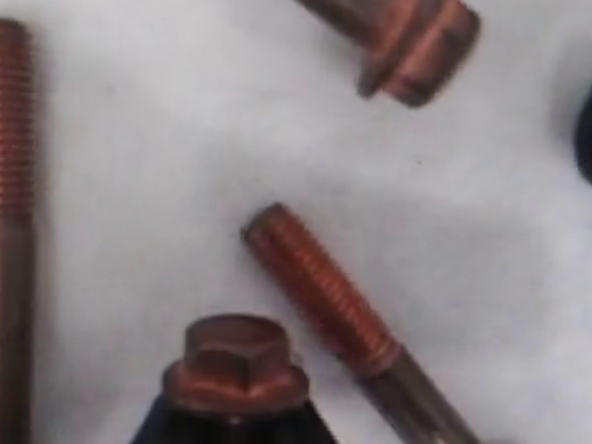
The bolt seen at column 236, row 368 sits 10 cm from the camera.
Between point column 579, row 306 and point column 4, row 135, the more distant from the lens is point column 579, row 306.
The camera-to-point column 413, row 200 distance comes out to 14 cm.
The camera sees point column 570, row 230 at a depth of 14 cm.
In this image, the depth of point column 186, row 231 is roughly 13 cm.
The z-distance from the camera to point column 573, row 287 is 14 cm.
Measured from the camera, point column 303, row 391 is 10 cm away.
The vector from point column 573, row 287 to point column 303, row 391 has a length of 6 cm.
